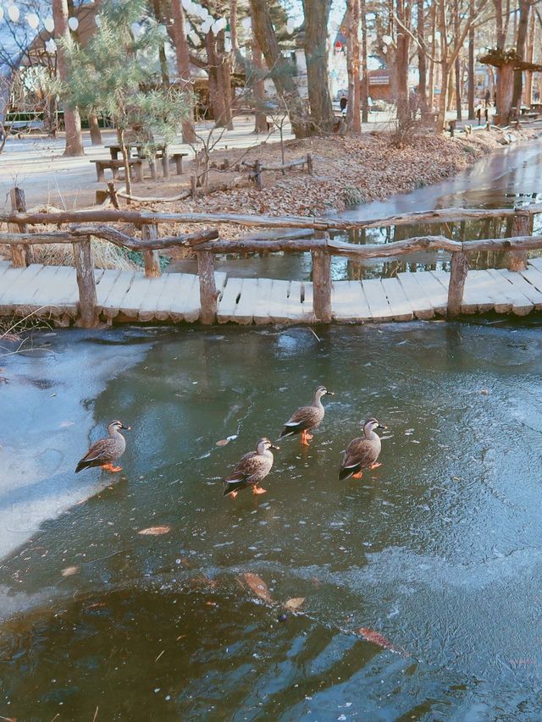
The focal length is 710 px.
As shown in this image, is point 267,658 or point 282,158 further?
point 282,158

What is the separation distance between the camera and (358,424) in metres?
6.33

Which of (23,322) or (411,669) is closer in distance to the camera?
(411,669)

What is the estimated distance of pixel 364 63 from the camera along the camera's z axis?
3722cm

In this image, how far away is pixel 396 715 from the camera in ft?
11.3

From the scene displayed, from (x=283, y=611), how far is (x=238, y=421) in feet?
8.33

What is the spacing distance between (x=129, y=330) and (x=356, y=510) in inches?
187

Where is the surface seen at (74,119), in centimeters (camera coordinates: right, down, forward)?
(-633, -776, 2294)

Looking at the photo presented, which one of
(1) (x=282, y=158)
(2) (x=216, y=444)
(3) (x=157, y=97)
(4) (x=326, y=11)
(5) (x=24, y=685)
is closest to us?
(5) (x=24, y=685)

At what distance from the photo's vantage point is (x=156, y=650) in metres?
3.88

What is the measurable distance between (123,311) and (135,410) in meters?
2.55

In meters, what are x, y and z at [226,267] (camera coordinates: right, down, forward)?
(-0.76, -1.60, 12.26)

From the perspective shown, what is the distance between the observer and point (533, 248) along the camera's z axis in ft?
29.0

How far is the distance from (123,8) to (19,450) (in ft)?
40.4

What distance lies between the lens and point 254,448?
5.96 metres

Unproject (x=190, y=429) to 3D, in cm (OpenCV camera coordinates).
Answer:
(-72, 61, 635)

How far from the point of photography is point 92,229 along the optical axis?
8.78 metres

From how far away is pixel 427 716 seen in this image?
135 inches

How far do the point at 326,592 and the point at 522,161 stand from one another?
24923mm

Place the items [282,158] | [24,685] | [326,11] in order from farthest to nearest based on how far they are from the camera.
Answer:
[326,11], [282,158], [24,685]

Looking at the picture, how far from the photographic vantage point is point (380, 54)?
49.8 metres

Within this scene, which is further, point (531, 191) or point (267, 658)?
point (531, 191)

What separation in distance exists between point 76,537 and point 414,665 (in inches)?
94.8
